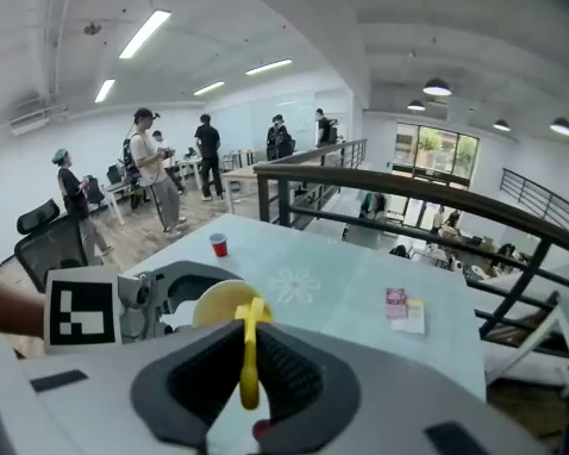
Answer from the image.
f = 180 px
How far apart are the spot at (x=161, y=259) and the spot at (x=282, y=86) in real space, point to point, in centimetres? 544.3cm
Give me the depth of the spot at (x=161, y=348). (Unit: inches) 2.4in
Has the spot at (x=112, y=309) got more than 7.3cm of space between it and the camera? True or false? true
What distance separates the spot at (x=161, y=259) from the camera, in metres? 0.649m
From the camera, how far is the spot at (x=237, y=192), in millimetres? 3953mm
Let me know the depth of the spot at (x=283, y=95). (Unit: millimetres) 4406mm
